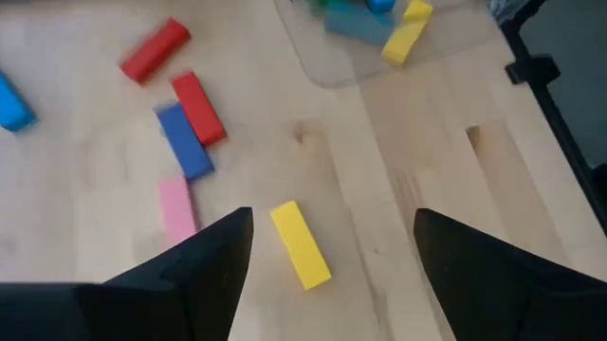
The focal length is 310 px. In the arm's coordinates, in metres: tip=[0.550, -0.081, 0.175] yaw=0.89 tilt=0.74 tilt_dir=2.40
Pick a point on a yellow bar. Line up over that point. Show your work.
Yellow bar: pixel (301, 245)
Spot straight below the gripper: (309, 267)
Error right in the picture ≈ -0.007 m
Error up in the picture ≈ 0.018 m
Picture right, in the arm's axes = (cos(yaw), sin(yaw)) = (cos(0.89), sin(0.89)) = (0.629, 0.777)
Picture up, in the arm's axes = (-sin(yaw), cos(yaw)) = (-0.777, 0.629)
Move = error right · picture right + error up · picture up = -0.007 · (0.629, 0.777) + 0.018 · (-0.777, 0.629) = (-0.018, 0.006) m
New position = tip + move = (0.550, -0.081) + (-0.018, 0.006) = (0.532, -0.075) m
Distance to move = √((-0.018)² + 0.006²) = 0.019 m
Lined up already (within 0.02 m)? 0.019 < 0.02, so yes
